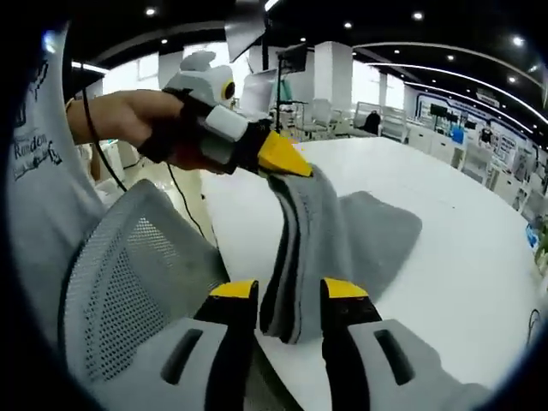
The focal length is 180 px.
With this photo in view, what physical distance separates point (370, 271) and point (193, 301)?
0.814 ft

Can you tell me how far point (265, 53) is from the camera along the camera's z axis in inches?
28.40

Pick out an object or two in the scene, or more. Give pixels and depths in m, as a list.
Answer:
- towel (360,240): 0.291 m

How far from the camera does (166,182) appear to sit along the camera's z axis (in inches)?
85.90

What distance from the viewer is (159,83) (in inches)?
113.92

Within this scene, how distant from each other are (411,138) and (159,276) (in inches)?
124.27

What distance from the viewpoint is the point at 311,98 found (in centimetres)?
458.6

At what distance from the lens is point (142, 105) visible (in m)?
0.12

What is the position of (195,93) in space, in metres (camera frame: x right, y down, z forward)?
(-0.081, -0.100, 0.133)

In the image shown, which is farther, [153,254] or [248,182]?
[248,182]

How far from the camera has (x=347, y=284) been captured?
98 mm

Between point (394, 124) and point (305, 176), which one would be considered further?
point (394, 124)

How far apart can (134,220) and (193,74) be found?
0.17 m

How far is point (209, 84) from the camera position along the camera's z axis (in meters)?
0.14

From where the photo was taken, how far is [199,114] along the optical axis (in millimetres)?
135

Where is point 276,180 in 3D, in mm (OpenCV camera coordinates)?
(-5, -17, 150)

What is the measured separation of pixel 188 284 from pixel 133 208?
0.11 metres

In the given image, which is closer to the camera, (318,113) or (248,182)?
(248,182)
